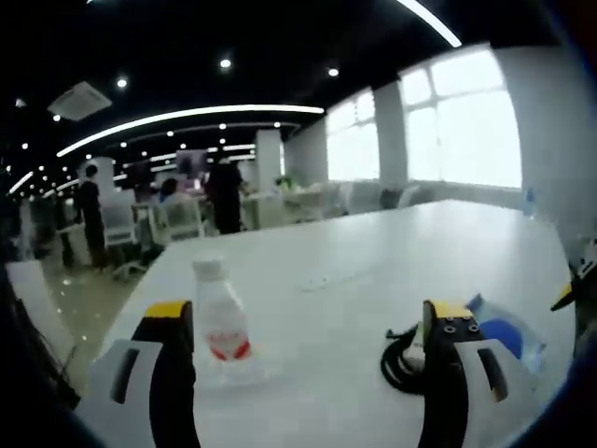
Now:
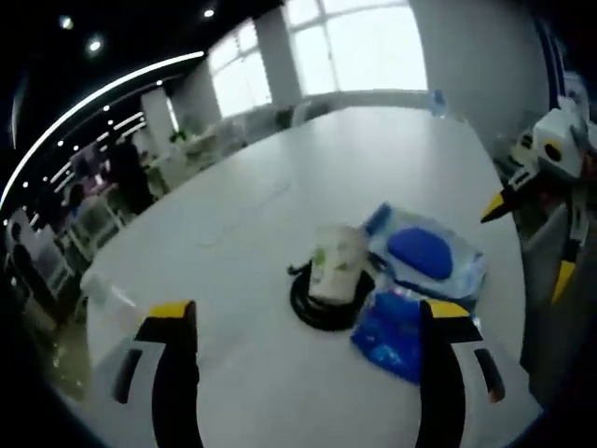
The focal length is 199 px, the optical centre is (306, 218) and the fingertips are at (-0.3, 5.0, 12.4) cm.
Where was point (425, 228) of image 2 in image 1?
[507, 320]
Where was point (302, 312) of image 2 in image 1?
[389, 374]
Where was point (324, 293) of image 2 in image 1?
[418, 356]
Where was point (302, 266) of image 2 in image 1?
[403, 333]
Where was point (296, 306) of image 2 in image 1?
[384, 368]
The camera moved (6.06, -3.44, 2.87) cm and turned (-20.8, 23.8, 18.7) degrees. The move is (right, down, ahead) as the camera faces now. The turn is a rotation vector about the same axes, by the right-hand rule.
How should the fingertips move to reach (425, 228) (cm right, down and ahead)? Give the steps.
Same point in image 1: (507, 320)
Lens distortion: too large to triangulate
Estimated depth ≈ 28.2 cm
Right of the camera ≈ 19.4 cm
Down from the camera ≈ 1.6 cm
From the fingertips = (right, down, depth) − fingertips = (19.4, 1.6, 28.2) − (-0.3, 5.0, 12.4) = (19.7, -3.4, 15.8) cm
Would the fingertips close on that exact spot? no
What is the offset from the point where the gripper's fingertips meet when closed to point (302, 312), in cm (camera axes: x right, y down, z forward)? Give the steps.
Same point in image 1: (389, 374)
Lens distortion: too large to triangulate
Estimated depth ≈ 22.2 cm
Right of the camera ≈ -0.5 cm
Down from the camera ≈ 11.3 cm
From the fingertips = (right, down, depth) − fingertips = (-0.5, 11.3, 22.2) − (-0.3, 5.0, 12.4) = (-0.2, 6.3, 9.8) cm
Would the fingertips close on that exact spot? no
